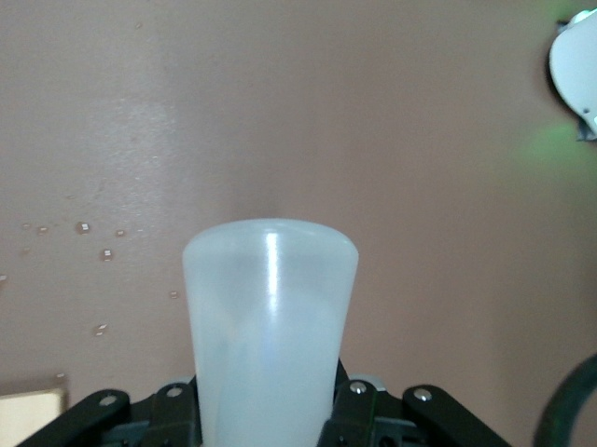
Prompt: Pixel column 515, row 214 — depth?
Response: About 0.447 m from the camera.

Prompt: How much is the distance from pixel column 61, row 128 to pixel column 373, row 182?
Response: My estimate is 0.309 m.

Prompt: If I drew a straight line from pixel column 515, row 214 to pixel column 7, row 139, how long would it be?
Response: Approximately 0.542 m.

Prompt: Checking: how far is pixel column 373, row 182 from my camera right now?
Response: Depth: 0.399 m.

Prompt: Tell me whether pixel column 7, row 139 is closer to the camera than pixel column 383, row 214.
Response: Yes

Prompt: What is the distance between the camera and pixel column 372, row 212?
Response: The depth is 0.393 m.

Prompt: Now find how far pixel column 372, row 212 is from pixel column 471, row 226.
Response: roughly 0.129 m

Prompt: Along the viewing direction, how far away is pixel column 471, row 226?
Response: It's about 0.426 m away.

